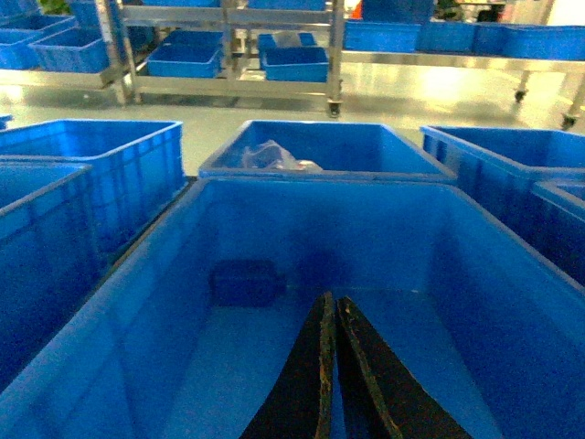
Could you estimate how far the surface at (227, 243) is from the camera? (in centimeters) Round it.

The surface at (227, 243) lies at roughly 49 centimeters from the camera.

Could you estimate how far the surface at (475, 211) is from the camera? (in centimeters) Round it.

The surface at (475, 211) lies at roughly 38 centimeters from the camera.

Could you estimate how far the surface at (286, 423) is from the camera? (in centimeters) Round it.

The surface at (286, 423) lies at roughly 6 centimeters from the camera.

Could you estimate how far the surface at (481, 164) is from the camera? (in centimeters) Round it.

The surface at (481, 164) lies at roughly 60 centimeters from the camera.

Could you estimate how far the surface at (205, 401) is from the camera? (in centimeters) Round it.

The surface at (205, 401) lies at roughly 34 centimeters from the camera.

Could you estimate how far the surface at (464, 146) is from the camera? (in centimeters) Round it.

The surface at (464, 146) lies at roughly 67 centimeters from the camera.

